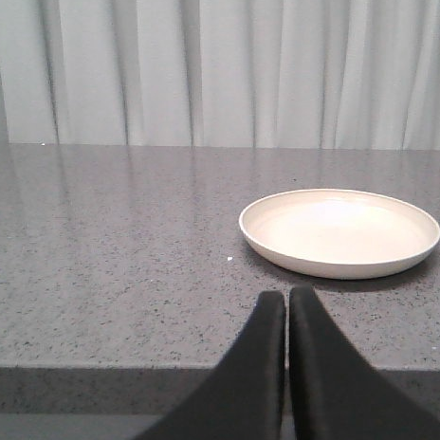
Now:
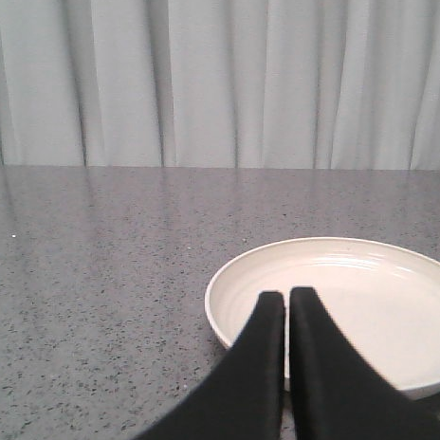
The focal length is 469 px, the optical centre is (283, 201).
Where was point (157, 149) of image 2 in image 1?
[188, 132]
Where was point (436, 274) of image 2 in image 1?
[406, 211]
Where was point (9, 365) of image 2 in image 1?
[106, 262]
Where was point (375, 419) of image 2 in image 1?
on the gripper
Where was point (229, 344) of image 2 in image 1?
[256, 243]
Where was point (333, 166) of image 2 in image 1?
[336, 146]
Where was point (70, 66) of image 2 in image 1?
[117, 62]
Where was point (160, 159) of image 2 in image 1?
[190, 140]
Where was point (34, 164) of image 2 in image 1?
[85, 145]
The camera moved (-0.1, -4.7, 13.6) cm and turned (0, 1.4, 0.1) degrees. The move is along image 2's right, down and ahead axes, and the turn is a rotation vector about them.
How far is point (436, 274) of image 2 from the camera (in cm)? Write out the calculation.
In image 1: (406, 211)
Lens distortion: small
Corrected for the turn = (406, 211) rotated by (0, -1.4, -0.1) degrees = (394, 211)
Disparity in y = 211 − 274 = -63 px
Pixels from centre = 211 − 201 = 10 px
Depth = (focal length × move down − pixels from centre × move ahead) / disparity = (469 × (-4.7) − 10 × 13.6) / (-63) = (-2204.3 − 136) / (-63) = -2340.3 / (-63) = 37.1 cm
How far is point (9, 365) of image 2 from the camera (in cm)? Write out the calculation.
In image 1: (106, 262)
Lens distortion: small
Corrected for the turn = (106, 262) rotated by (0, -1.4, -0.1) degrees = (93, 263)
Disparity in y = 263 − 365 = -102 px
Pixels from centre = 263 − 201 = 62 px
Depth = (focal length × move down − pixels from centre × move ahead) / disparity = (469 × (-4.7) − 62 × 13.6) / (-102) = (-2204.3 − 843.2) / (-102) = -3047.5 / (-102) = 29.9 cm
